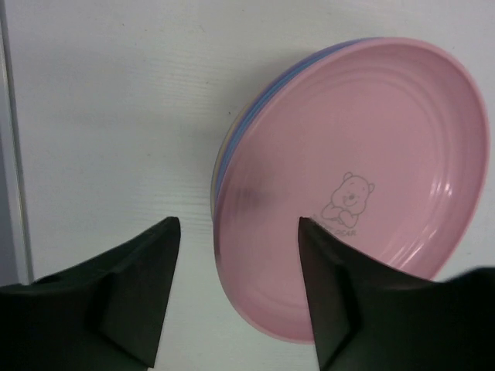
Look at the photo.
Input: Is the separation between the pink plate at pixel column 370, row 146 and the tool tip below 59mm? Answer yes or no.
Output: No
